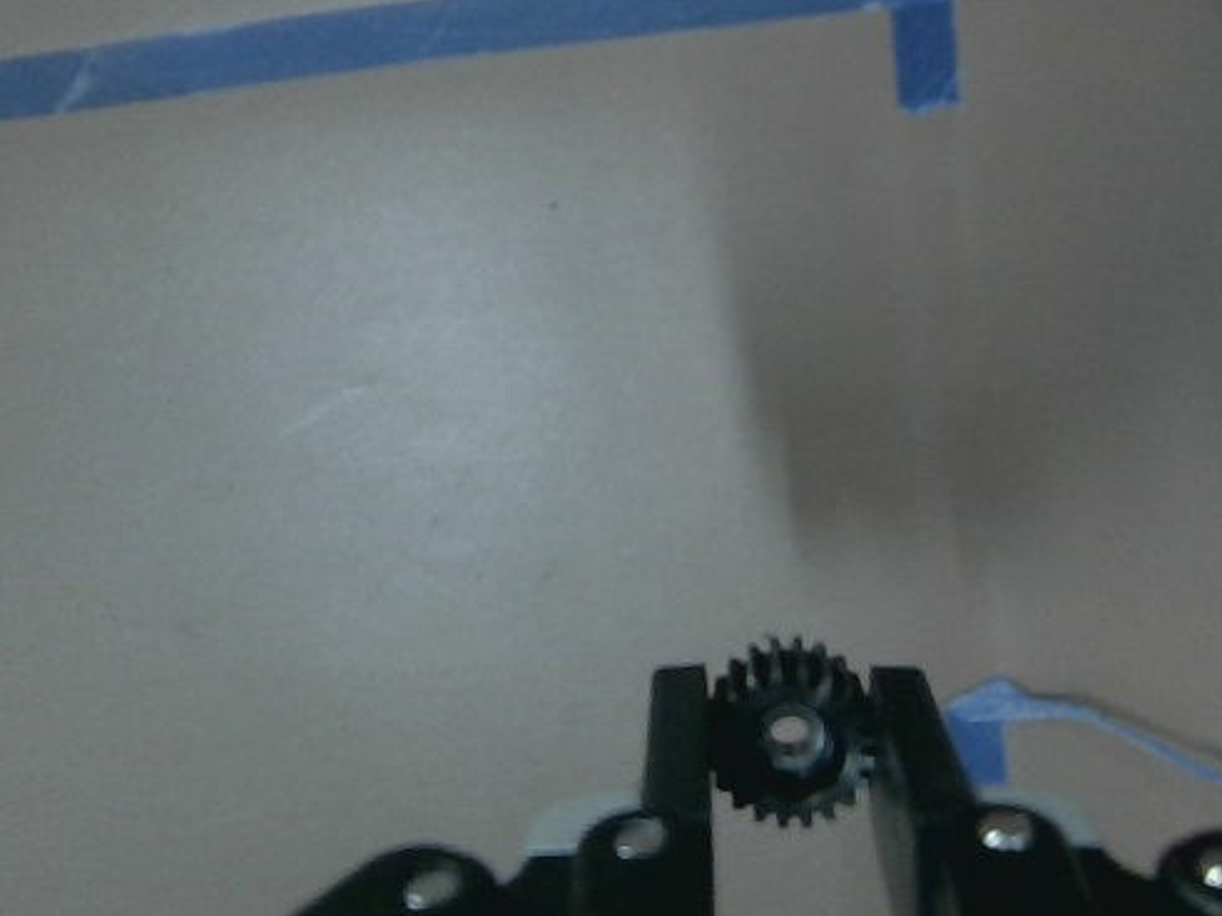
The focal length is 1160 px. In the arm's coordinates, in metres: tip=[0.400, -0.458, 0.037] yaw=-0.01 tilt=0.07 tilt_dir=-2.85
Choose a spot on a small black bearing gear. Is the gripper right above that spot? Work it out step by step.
Small black bearing gear: at (790, 745)
Going straight down, the gripper lands at: (785, 615)
Offset right in the picture ≈ 0.001 m
Offset up in the picture ≈ 0.007 m (measured parallel to the ground, though from here the point appears below the landing spot)
Picture right, in the arm's axes = (cos(yaw), sin(yaw)) = (cos(-0.01), sin(-0.01)) = (1.000, -0.010)
Picture up, in the arm's axes = (-sin(yaw), cos(yaw)) = (0.010, 1.000)
Move = offset right × picture right + offset up × picture up = 0.001 × (1.000, -0.010) + 0.007 × (0.010, 1.000) = (0.001, 0.007) m
Goal = tip + move = (0.400, -0.458) + (0.001, 0.007) = (0.401, -0.451) m
Distance to move = √(0.001² + 0.007²) = 0.007 m
Lined up (within 0.02 m)? 0.007 < 0.02, so yes
